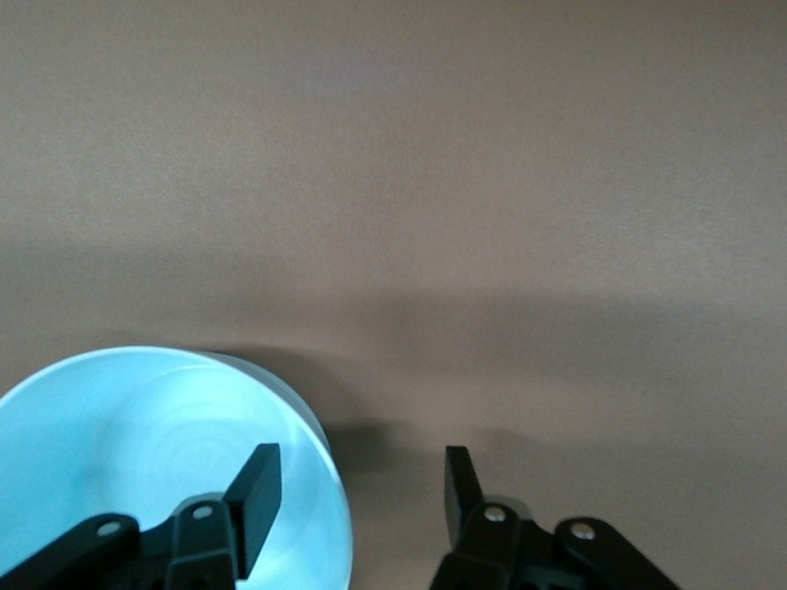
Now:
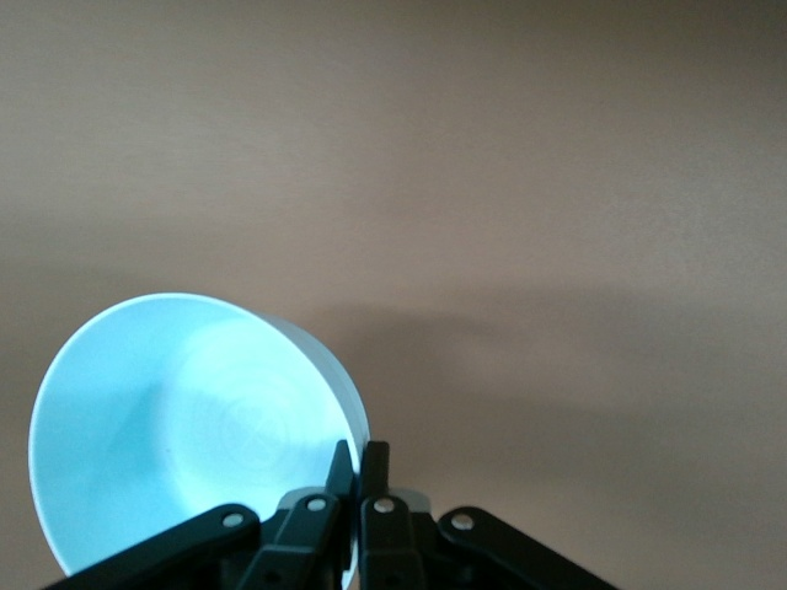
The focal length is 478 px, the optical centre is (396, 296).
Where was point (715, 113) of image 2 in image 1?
[737, 36]
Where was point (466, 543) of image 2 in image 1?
on the gripper
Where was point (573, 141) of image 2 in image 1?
[530, 84]
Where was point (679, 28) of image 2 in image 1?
out of view
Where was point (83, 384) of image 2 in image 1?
out of view
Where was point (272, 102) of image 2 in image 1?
[65, 35]
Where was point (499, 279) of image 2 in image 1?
[431, 297]
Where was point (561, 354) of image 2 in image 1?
[531, 408]
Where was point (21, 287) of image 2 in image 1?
out of view
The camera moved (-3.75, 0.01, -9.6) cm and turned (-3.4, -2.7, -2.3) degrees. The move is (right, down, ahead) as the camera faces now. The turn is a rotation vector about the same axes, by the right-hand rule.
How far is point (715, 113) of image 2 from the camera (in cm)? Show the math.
Match in image 1: (737, 36)
Lens distortion: small
With the camera's turn undone = (737, 36) rotated by (3.4, 2.7, 2.3) degrees = (797, 3)
Shift in y = 3 - 113 = -110 px
Pixels from centre = 3 - 296 = -293 px
Depth = (focal length × move down - pixels from centre × move ahead) / shift = (478 × 0.01 - (-293) × (-9.6)) / (-110) = (4.78 - 2812.8) / (-110) = -2808.02 / (-110) = 25.5 cm
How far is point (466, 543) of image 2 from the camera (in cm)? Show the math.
Match in image 1: it moves with the camera, so can't triangulate
Estimated depth ≈ 10.3 cm
